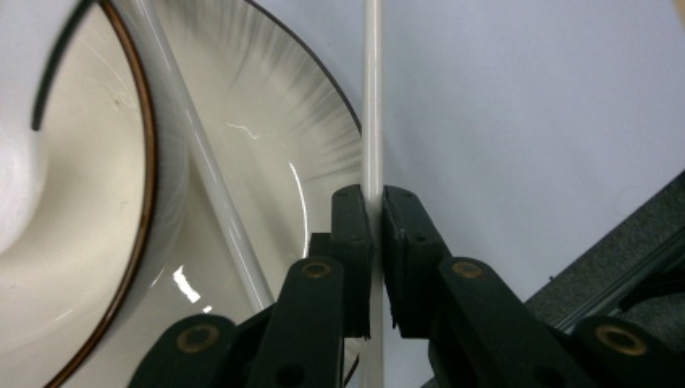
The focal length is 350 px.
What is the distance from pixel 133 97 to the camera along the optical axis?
11.0 centimetres

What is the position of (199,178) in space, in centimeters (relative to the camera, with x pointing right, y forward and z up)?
(-5.3, 13.0, 0.5)

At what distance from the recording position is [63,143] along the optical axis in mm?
113

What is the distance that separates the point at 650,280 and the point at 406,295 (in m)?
1.156

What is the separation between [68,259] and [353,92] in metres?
0.117

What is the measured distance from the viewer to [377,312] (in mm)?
92

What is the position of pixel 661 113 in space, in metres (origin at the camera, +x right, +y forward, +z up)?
(0.153, 0.167, 0.038)

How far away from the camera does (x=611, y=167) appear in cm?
16.4

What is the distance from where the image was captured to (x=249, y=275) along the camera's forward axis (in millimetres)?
110

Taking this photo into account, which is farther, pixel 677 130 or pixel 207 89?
pixel 677 130

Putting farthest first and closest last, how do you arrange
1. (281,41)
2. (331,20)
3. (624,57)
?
(624,57)
(331,20)
(281,41)

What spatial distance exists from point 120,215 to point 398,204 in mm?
91

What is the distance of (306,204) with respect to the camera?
0.134 m

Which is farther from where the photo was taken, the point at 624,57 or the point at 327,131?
the point at 624,57

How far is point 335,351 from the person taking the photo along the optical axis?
0.171 feet

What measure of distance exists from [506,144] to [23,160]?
0.558 feet

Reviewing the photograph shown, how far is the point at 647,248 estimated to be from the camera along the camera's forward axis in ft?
2.949

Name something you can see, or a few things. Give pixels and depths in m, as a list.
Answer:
- bowl [73, 162]: 0.114 m
- white chopstick [372, 122]: 0.104 m
